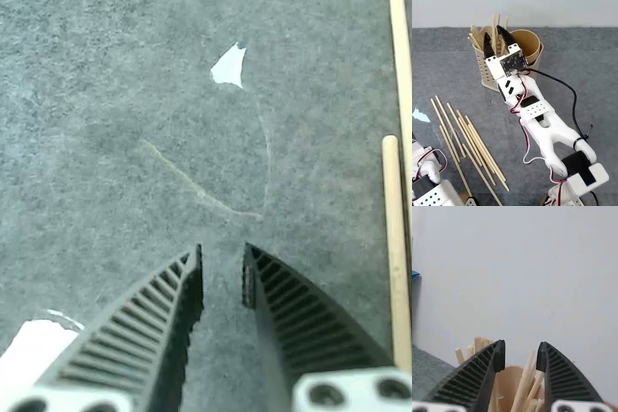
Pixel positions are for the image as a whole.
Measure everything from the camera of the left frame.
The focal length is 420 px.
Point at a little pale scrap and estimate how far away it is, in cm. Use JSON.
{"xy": [230, 66], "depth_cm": 17.8}
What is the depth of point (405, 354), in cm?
14.0
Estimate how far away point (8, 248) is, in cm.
16.0
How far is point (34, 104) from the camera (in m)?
0.177
